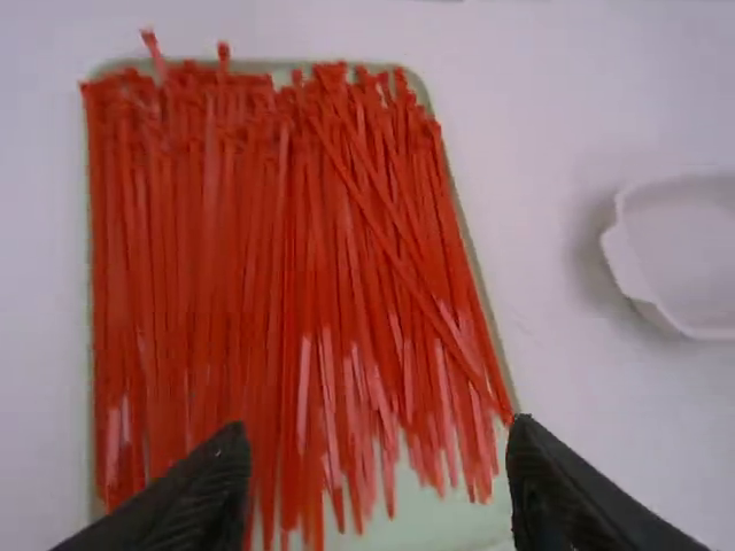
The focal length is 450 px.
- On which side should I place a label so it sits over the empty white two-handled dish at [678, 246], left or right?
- Right
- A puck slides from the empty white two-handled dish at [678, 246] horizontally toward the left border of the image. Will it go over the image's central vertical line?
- Yes
